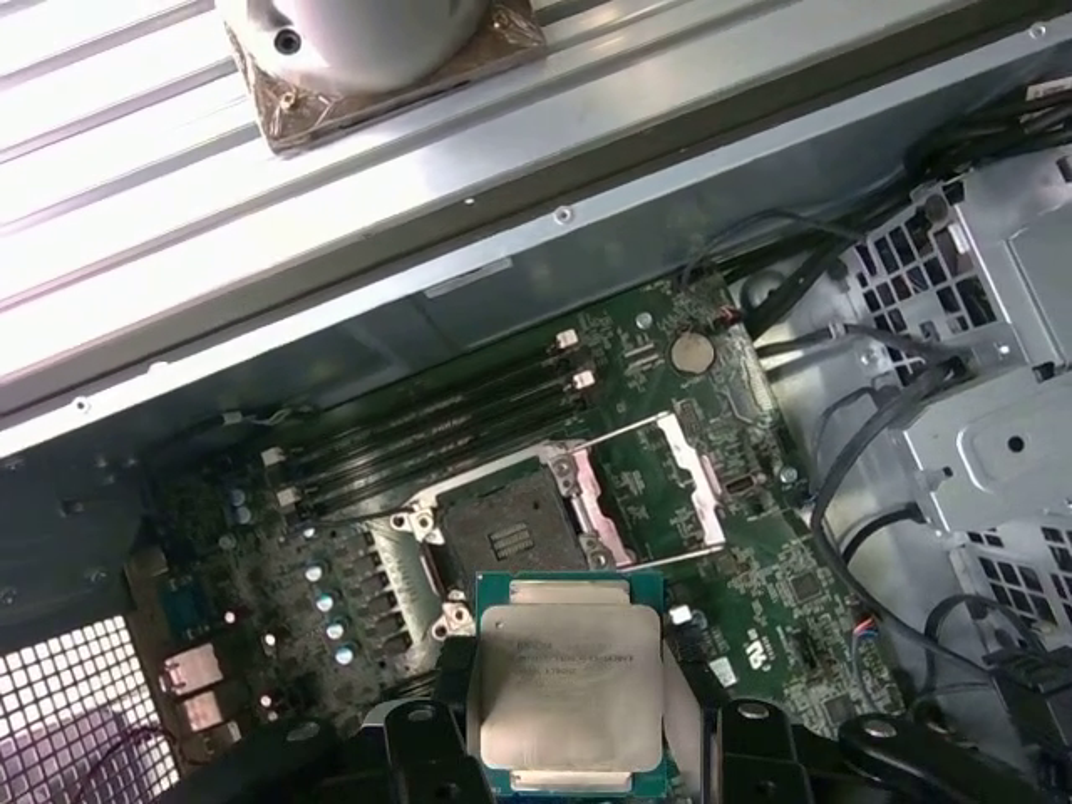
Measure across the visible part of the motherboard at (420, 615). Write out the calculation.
Actual span ≈ 30.3 cm
Opposite edges: (170, 700), (807, 486)
Span in the image = sqrt((807 - 170)^2 + (700 - 486)^2) = 672 px
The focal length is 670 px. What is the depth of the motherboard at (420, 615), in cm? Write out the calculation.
Distance from the camera = focal length * actual span / span in the image = 670 * 30.3 / 672 = 30.2 cm
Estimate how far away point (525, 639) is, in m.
0.157
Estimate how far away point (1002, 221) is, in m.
0.243
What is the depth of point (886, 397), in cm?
32.7
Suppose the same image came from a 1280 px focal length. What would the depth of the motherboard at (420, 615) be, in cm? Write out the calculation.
Distance from the camera = focal length * actual span / span in the image = 1280 * 30.3 / 672 = 57.7 cm
